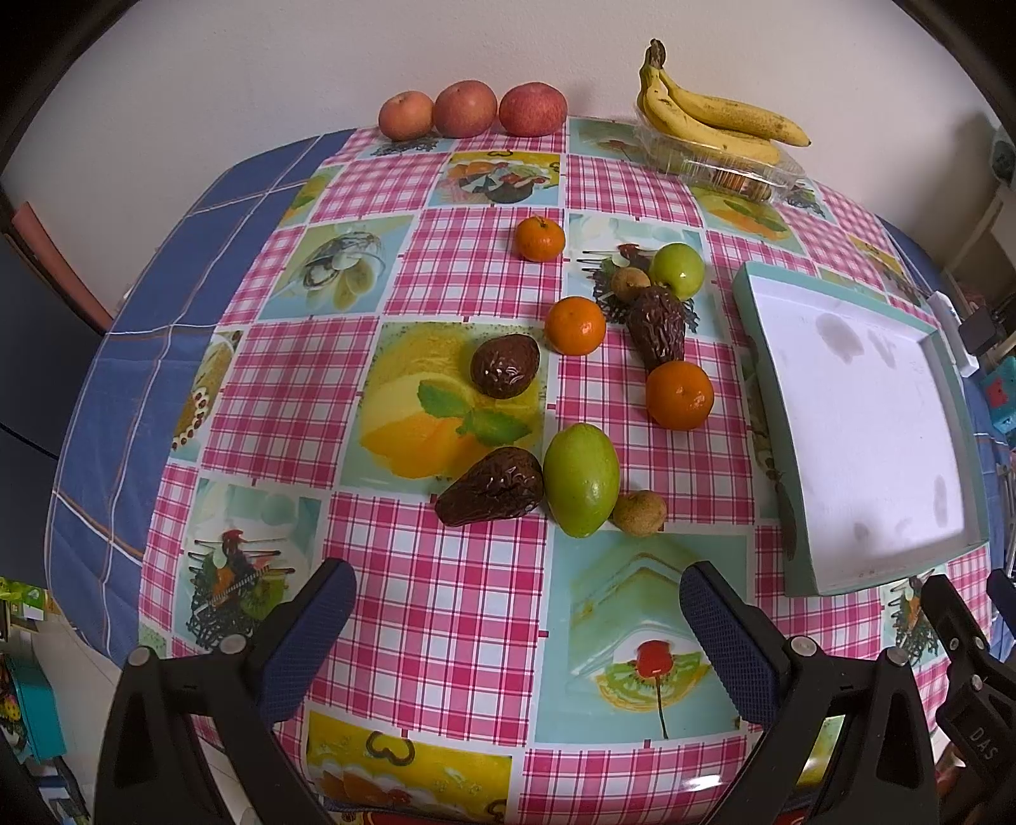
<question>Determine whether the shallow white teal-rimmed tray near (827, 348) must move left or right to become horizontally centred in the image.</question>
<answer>left</answer>
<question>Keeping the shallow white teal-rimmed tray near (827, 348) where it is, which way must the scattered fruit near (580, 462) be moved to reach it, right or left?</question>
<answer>right</answer>
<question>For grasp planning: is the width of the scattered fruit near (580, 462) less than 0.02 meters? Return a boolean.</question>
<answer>false</answer>
